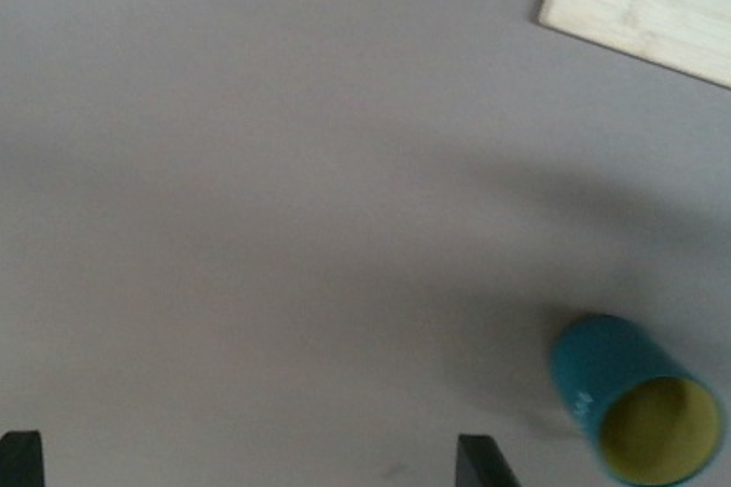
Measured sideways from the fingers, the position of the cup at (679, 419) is 10.3 in to the right.
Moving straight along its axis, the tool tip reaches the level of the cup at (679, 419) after 11.2 in.
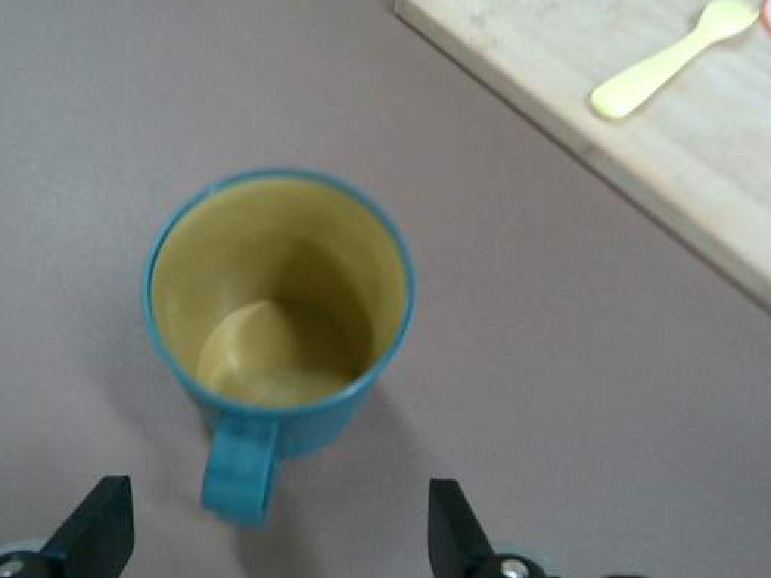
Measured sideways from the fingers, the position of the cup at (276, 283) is 0.3 in to the left.
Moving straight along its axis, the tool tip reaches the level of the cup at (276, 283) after 3.8 in.
